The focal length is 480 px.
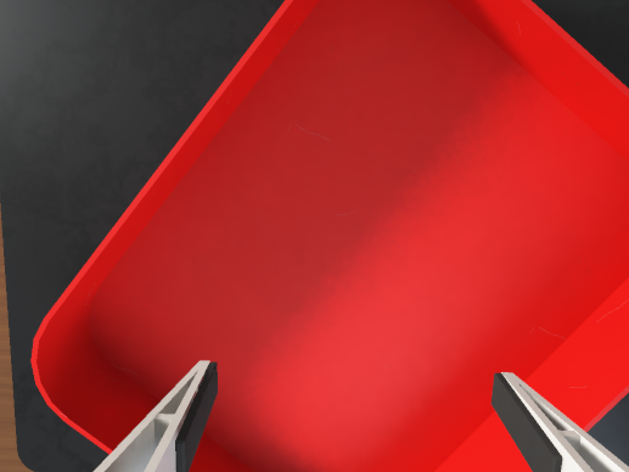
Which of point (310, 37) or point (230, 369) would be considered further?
point (230, 369)

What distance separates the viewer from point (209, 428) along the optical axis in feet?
0.826

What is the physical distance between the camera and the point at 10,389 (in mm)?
252

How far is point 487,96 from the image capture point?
21.5 cm

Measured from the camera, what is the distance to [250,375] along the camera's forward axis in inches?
9.65

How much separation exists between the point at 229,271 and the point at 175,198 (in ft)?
0.142

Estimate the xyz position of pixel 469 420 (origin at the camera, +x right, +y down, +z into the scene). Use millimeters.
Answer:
(78, 93, 249)

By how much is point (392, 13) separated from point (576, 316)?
0.167 m

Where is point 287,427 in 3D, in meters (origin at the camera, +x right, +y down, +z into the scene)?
(-0.014, 0.098, 0.251)

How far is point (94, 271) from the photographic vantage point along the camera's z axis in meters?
0.200

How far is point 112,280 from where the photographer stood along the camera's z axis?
9.25 inches

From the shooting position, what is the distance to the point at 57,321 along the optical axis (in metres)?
0.203

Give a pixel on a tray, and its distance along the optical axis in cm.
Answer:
(386, 243), 23.0 cm

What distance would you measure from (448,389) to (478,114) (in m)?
0.135

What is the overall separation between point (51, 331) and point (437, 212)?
0.178m

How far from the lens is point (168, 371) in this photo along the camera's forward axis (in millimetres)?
245
